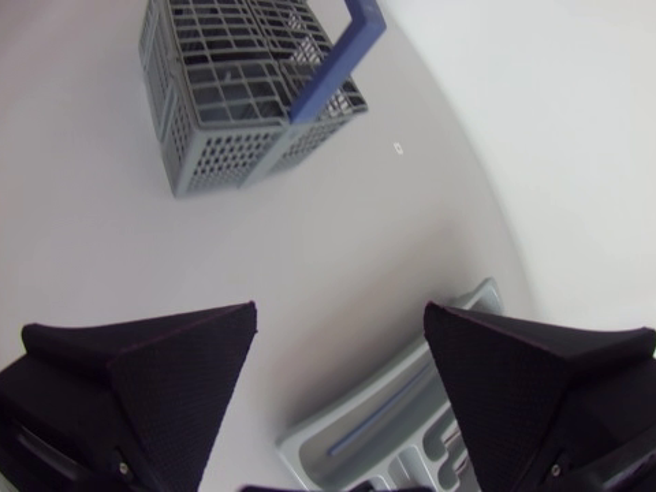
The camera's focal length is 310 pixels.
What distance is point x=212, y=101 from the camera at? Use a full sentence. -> From the viewpoint of this photo, point x=212, y=101 is 16.4 centimeters away.
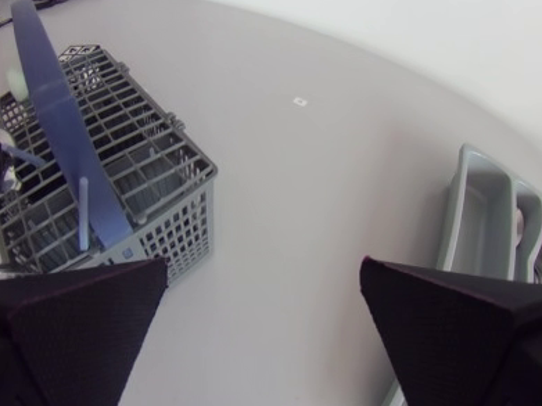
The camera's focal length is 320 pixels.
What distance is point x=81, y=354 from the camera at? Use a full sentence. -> From the viewpoint of this photo, point x=81, y=354 is 5.2 centimeters away.
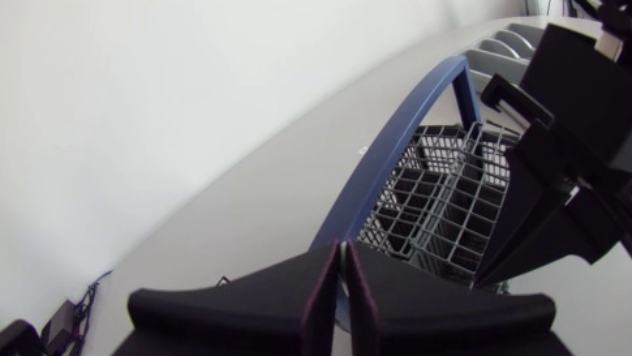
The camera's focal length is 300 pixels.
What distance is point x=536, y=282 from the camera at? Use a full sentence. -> From the viewpoint of this photo, point x=536, y=282 is 23.2 centimeters away.
